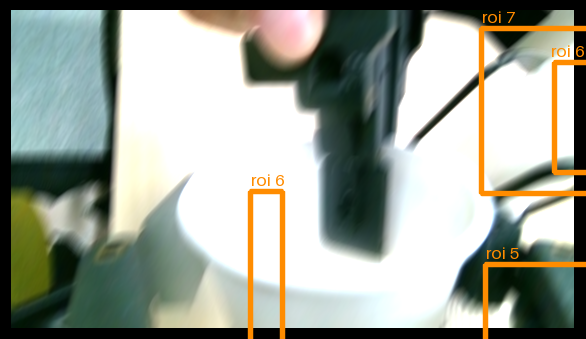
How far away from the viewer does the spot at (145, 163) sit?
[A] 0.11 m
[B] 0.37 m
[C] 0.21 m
C

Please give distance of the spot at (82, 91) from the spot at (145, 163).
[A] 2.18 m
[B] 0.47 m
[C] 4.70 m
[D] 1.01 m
D

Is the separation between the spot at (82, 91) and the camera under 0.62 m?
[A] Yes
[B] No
B

